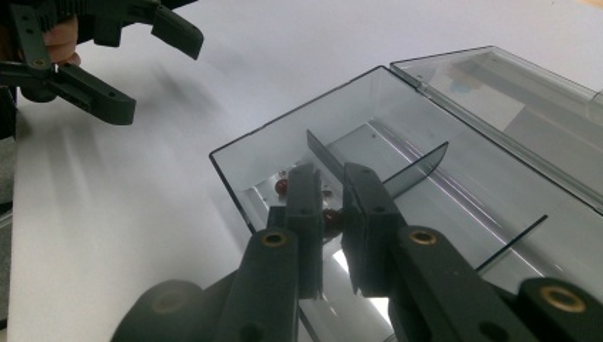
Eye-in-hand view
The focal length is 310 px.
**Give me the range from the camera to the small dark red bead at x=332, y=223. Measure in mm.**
94 millimeters

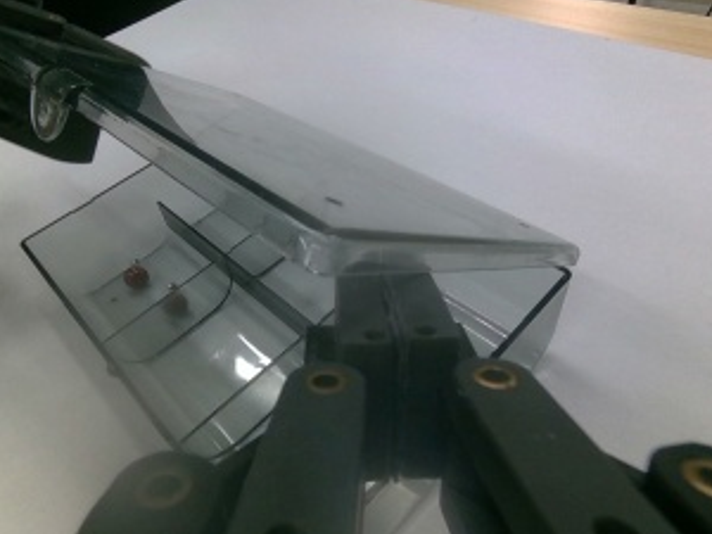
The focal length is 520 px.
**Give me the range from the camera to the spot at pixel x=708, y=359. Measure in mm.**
188 millimeters

